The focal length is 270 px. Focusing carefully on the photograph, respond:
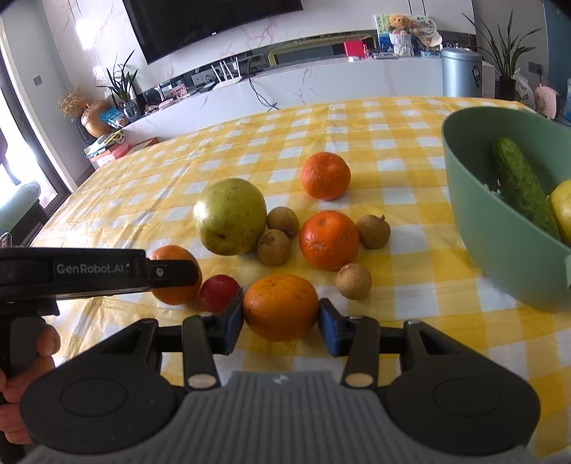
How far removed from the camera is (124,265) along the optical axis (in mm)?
110

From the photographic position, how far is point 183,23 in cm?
130.9

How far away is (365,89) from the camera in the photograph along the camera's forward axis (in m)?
1.40

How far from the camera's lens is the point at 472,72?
928 millimetres

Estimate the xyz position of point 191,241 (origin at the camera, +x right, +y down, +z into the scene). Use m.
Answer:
(-0.094, 0.001, 0.270)

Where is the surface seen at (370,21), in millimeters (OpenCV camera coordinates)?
(585, -1438, 1238)

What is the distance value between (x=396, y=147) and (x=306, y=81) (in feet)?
4.68

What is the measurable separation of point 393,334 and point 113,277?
4.72 inches

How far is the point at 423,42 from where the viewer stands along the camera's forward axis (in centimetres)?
118.6

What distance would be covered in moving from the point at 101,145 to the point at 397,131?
2.27m

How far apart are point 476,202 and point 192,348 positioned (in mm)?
150

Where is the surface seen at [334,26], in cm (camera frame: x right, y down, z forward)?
(34.9, -141.5, 132.0)

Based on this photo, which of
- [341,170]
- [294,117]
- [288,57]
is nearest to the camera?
[341,170]

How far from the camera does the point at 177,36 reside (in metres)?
1.38

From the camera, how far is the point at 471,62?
0.90 meters

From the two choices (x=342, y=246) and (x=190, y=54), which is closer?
(x=342, y=246)

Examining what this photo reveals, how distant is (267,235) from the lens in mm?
210

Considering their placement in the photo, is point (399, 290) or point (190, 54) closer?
point (399, 290)

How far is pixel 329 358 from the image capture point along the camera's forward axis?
0.498 feet

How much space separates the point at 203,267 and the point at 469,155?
0.26 m

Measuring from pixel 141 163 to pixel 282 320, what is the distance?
1.808 ft

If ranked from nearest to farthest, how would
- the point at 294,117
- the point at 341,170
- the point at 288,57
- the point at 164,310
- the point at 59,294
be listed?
the point at 59,294 → the point at 164,310 → the point at 341,170 → the point at 294,117 → the point at 288,57
